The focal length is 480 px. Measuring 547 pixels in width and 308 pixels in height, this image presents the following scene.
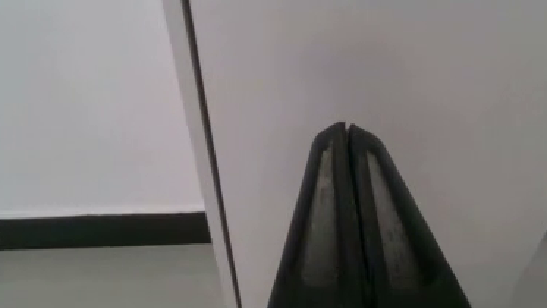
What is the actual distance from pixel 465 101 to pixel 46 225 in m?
0.728

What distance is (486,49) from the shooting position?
259mm

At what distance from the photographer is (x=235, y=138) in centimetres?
29.1

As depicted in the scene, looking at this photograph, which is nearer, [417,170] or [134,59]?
[417,170]

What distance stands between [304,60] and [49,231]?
0.695 m

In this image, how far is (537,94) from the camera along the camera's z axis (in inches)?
11.04

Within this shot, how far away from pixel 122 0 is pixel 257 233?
35.3 cm

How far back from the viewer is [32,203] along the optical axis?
2.579 ft

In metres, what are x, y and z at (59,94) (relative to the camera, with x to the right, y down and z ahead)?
(-0.278, -0.078, 0.651)

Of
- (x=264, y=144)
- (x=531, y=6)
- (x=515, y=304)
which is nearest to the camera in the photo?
(x=531, y=6)

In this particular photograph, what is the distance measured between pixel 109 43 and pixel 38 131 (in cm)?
18.8

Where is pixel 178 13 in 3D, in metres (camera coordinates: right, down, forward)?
(-0.045, -0.067, 0.234)

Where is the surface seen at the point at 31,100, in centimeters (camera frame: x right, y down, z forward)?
(-31.7, -7.1, 65.9)

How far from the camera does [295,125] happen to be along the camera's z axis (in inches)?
11.28

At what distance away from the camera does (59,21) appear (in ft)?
1.912

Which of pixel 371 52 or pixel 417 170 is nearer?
pixel 371 52

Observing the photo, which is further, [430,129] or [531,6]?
[430,129]

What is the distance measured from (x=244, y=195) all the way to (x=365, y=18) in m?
0.141

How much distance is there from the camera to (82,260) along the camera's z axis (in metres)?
0.826

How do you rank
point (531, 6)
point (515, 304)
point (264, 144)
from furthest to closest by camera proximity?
point (515, 304)
point (264, 144)
point (531, 6)

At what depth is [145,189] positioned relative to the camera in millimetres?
762

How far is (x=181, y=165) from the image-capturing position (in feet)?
2.383

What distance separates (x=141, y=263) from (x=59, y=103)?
0.982ft
